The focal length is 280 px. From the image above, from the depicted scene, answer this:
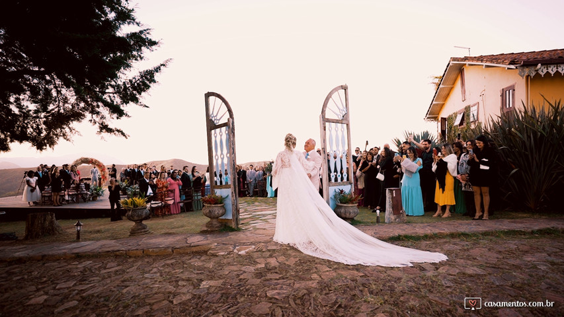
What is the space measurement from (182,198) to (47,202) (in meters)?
8.52

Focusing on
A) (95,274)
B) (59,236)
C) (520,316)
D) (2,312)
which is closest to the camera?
(520,316)

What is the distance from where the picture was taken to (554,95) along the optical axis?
10766 millimetres

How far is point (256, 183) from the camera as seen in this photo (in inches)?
670

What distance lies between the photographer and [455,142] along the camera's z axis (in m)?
7.54

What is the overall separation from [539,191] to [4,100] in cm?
1427

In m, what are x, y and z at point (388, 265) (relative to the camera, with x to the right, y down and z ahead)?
(1.45, 1.46, 3.82)

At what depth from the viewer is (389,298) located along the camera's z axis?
293cm

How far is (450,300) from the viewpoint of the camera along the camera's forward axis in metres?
2.82

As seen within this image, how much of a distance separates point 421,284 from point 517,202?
20.7 feet

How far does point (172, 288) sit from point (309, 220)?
2493 mm

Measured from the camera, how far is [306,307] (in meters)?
2.85

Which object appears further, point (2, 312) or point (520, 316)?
point (2, 312)

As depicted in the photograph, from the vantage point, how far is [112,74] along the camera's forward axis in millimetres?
8219

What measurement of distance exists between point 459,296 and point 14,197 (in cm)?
2741

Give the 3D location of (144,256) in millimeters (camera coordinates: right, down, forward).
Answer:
(-2527, 1804, 5160)

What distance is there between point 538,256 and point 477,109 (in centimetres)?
1273

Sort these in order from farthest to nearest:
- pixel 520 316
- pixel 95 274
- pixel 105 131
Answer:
pixel 105 131 → pixel 95 274 → pixel 520 316

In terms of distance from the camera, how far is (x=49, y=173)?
1555 centimetres

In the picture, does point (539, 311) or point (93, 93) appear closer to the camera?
point (539, 311)

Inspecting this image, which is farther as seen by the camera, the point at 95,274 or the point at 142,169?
the point at 142,169

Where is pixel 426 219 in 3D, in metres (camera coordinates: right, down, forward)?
(3.65, 1.54, 7.08)

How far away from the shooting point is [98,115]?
956cm
